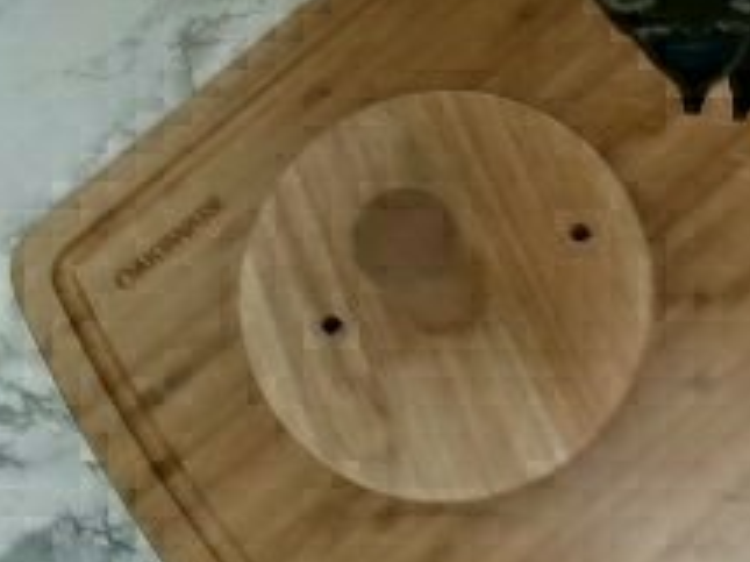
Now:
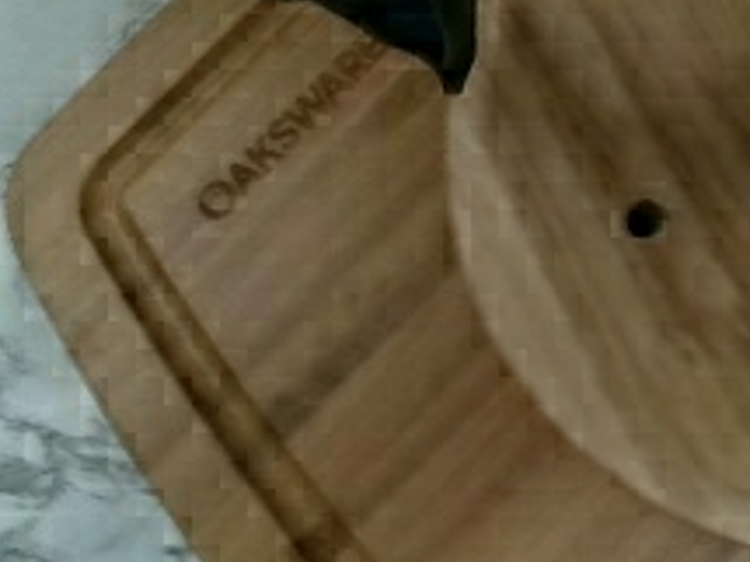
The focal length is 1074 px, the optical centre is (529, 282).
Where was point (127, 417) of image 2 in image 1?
[69, 391]
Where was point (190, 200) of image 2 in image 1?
[111, 277]
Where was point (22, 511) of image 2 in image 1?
[8, 434]
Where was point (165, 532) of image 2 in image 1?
[85, 453]
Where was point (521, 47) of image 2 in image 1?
[282, 229]
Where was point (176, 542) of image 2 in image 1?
[91, 459]
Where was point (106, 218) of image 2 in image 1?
[65, 279]
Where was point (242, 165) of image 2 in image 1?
[140, 261]
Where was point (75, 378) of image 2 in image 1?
[41, 364]
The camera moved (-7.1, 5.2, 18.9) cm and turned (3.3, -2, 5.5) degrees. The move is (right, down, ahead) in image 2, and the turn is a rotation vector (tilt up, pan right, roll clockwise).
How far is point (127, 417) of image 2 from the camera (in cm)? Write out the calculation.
Same point in image 1: (69, 391)
Lens distortion: small
With the camera's turn undone = (69, 391) rotated by (-3.3, 2, -5.5) degrees = (124, 494)
Disparity in y = 494 - 417 = 77 px
Pixels from centre = 494 - 282 = 212 px
Depth = (focal length * move down - pixels from centre * move ahead) / disparity = (1074 * 5.2 - 212 * 18.9) / 77 = (5584.8 - 4006.8) / 77 = 1578 / 77 = 20.5 cm
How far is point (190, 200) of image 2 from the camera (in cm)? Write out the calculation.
Same point in image 1: (111, 277)
Lens distortion: small
With the camera's turn undone = (111, 277) rotated by (-3.3, 2, -5.5) degrees = (157, 376)
Disparity in y = 376 - 200 = 176 px
Pixels from centre = 376 - 282 = 94 px
Depth = (focal length * move down - pixels from centre * move ahead) / disparity = (1074 * 5.2 - 94 * 18.9) / 176 = (5584.8 - 1776.6) / 176 = 3808.2 / 176 = 21.6 cm
